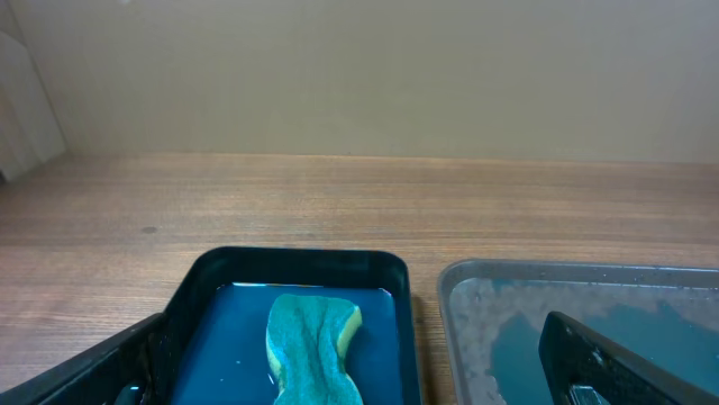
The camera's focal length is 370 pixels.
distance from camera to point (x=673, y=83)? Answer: 54.8 centimeters
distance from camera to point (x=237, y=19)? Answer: 51.5 centimeters
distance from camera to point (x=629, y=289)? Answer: 34.7 centimeters
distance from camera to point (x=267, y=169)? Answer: 57.8 centimeters
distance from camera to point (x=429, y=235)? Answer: 42.6 centimeters
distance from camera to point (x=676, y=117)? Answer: 57.5 centimeters
